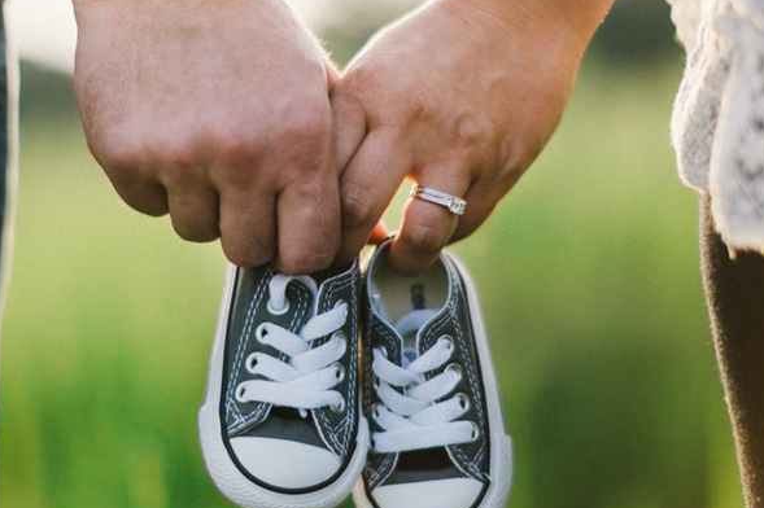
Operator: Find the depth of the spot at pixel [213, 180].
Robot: approximately 18.4 inches
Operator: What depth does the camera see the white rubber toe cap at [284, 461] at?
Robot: approximately 19.0 inches
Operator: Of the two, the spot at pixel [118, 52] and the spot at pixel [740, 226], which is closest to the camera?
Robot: the spot at pixel [740, 226]
